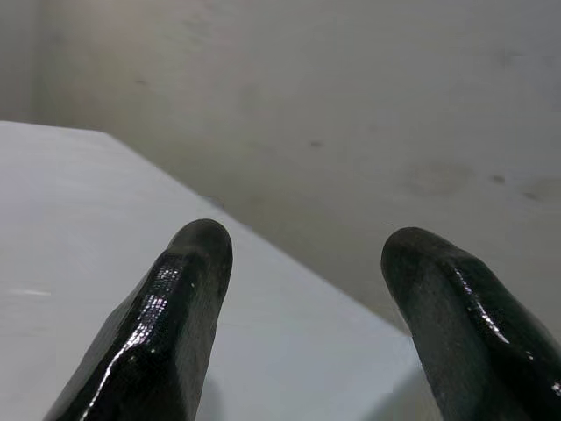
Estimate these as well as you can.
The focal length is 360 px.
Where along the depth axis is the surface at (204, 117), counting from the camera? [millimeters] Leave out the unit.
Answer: 745
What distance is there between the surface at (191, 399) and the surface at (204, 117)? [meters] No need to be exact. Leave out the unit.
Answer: 0.73
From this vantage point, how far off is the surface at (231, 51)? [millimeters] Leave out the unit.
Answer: 715
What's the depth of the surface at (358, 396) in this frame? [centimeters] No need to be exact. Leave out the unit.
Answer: 22
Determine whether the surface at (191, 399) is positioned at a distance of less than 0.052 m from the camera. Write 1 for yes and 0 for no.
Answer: 0
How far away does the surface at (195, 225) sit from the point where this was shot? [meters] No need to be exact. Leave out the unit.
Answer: 0.09
